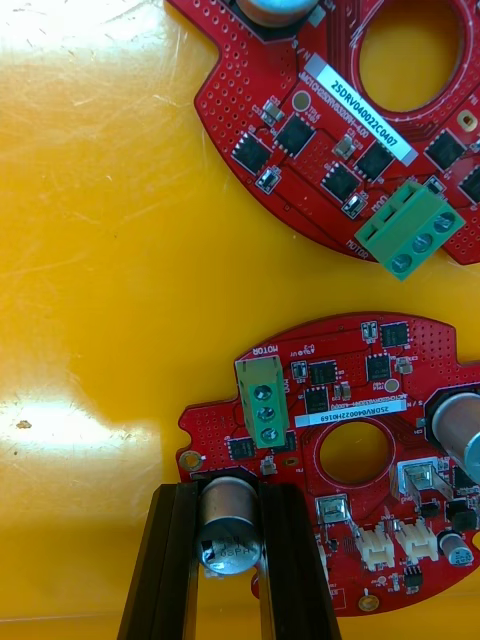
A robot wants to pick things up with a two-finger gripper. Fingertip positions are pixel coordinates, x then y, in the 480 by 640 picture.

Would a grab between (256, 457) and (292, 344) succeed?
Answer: Yes

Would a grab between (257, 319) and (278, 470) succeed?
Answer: Yes

